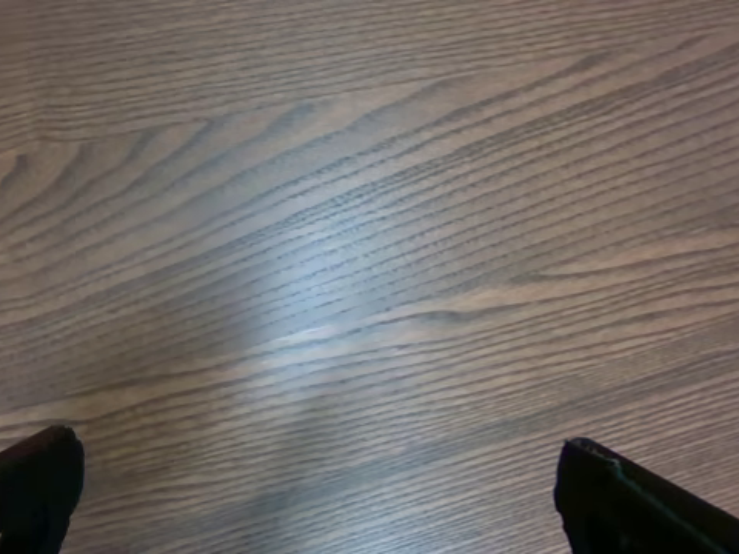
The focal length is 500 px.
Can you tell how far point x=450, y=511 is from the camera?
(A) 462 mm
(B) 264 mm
(B) 264 mm
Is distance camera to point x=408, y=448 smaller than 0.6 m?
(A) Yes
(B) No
(A) Yes
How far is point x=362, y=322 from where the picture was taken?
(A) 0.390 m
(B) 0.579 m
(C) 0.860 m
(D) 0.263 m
(D) 0.263 m
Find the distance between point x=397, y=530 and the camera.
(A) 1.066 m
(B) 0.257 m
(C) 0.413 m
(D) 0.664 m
(B) 0.257 m
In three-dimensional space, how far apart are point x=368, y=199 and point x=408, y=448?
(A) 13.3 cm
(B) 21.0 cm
(A) 13.3 cm
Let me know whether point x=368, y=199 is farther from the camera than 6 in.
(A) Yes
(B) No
(A) Yes
